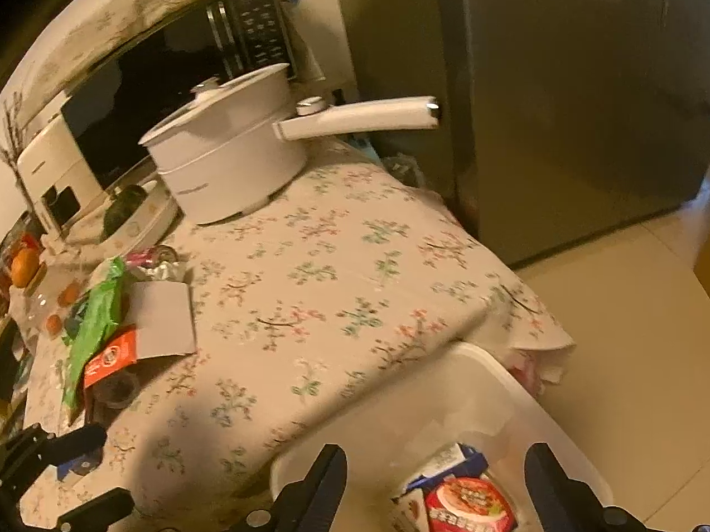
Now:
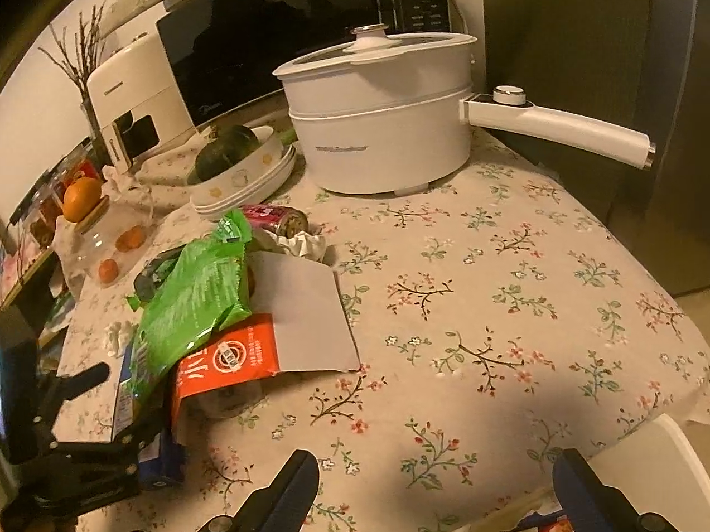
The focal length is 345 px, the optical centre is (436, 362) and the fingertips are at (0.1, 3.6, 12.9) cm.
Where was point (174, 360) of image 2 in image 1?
[82, 367]
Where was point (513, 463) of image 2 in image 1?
[281, 399]
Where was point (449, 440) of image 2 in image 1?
[240, 389]
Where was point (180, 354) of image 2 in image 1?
[85, 362]
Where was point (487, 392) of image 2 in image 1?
[270, 348]
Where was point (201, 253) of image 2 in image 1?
[95, 291]
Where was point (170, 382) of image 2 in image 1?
[81, 384]
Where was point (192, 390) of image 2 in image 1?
[90, 382]
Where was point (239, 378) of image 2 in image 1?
[115, 368]
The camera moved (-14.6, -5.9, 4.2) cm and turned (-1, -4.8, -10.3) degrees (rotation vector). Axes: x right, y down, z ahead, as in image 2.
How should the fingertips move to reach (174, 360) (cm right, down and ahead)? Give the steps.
In image 1: (82, 367)
Lens distortion: too large to triangulate
Depth ≈ 18.4 cm
Right of the camera ≈ -17.7 cm
Down from the camera ≈ -0.1 cm
Offset = (right, down, depth) - fingertips = (-17.7, -0.1, 18.4) - (0.1, 3.6, 12.9) = (-17.8, -3.7, 5.5) cm
Between the fingers? no
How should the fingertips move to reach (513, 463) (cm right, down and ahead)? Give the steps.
In image 1: (281, 399)
Lens distortion: too large to triangulate
Depth ≈ 20.5 cm
Right of the camera ≈ 4.8 cm
Down from the camera ≈ 6.3 cm
Offset = (right, down, depth) - fingertips = (4.8, 6.3, 20.5) - (0.1, 3.6, 12.9) = (4.7, 2.7, 7.6) cm
Between the fingers? no
